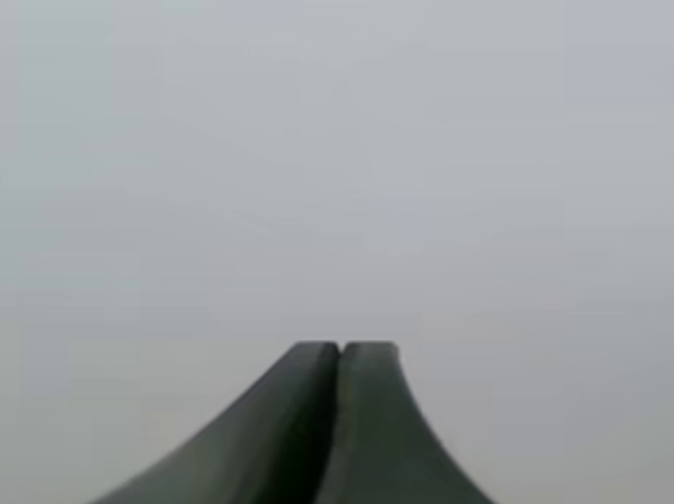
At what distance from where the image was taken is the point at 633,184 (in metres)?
0.460

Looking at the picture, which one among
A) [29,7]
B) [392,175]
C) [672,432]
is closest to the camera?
[672,432]

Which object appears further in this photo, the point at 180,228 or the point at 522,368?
the point at 180,228

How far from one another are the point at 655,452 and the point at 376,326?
15.8 cm

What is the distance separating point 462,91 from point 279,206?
126 millimetres

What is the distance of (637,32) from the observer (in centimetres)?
47.5

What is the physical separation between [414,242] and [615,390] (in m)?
0.133

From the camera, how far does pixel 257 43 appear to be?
0.532 metres

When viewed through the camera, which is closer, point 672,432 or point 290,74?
point 672,432

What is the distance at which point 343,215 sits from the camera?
0.493 m

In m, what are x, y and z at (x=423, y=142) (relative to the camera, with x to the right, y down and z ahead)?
(0.050, -0.063, 0.492)

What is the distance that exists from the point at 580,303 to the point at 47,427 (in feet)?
0.997

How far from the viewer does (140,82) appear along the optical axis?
1.786ft

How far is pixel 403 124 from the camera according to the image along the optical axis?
1.630 feet

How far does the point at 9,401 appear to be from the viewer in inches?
20.52

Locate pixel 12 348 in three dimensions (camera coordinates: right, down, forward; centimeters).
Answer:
(-18.6, 5.4, 52.8)

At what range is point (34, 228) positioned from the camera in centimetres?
54.2

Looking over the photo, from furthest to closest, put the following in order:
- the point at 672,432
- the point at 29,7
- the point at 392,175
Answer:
1. the point at 29,7
2. the point at 392,175
3. the point at 672,432

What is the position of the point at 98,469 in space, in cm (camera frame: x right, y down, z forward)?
(-12.8, 11.7, 49.9)

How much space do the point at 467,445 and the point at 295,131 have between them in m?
0.205

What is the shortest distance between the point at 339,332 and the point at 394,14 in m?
0.192

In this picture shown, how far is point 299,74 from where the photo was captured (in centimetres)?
52.3

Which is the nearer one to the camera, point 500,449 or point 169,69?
point 500,449
